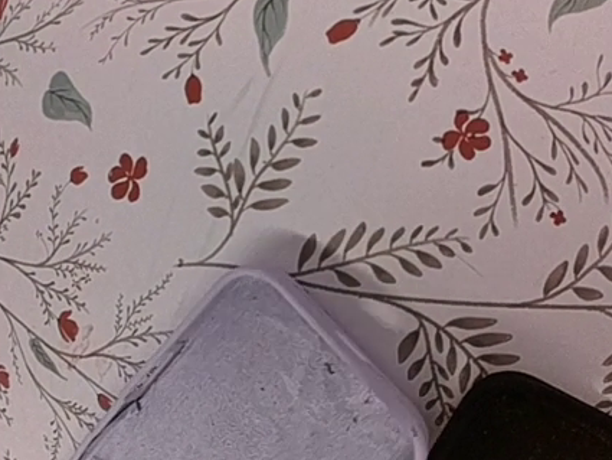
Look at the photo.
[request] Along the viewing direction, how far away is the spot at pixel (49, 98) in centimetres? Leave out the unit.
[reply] 17
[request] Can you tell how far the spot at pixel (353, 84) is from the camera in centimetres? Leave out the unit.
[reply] 14
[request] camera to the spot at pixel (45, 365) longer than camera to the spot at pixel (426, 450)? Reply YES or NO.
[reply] YES
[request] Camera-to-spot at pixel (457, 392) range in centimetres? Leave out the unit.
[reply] 12
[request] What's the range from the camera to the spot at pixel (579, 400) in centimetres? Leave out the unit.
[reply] 11
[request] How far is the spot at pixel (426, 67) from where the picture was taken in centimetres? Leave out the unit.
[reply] 13
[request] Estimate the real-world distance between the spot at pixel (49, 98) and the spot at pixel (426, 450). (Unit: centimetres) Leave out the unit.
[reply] 18
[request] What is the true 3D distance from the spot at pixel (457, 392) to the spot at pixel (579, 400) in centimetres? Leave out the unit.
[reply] 3
